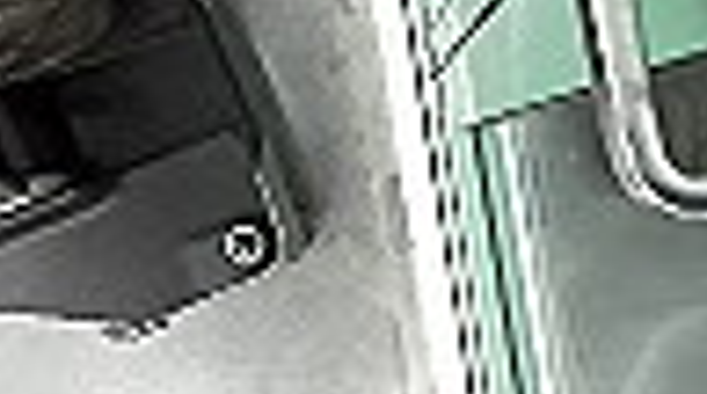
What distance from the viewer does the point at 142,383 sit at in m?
1.312

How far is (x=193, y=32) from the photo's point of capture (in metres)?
1.022

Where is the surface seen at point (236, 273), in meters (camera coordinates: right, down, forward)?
(-0.166, 0.111, 1.013)

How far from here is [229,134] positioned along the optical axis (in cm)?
100.8

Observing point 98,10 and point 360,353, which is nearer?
point 98,10

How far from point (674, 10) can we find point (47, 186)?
3.021 feet

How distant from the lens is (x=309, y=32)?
1217mm

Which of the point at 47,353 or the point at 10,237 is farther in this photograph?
the point at 47,353

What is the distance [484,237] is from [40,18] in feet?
2.123

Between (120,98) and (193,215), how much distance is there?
0.670ft

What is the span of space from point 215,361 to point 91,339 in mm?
222

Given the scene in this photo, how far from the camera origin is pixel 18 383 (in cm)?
131.8

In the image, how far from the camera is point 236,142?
1009 millimetres

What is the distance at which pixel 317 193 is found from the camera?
1.246 m

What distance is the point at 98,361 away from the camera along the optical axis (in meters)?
1.311

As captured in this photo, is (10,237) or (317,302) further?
(317,302)

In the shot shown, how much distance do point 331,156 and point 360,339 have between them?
1.150 ft

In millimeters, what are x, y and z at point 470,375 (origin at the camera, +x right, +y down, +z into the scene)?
(222, 337, 1247)

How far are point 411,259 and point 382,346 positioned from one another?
176 millimetres

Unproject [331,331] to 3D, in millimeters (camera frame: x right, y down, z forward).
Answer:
(-36, 253, 1280)

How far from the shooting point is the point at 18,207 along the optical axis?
3.312 feet
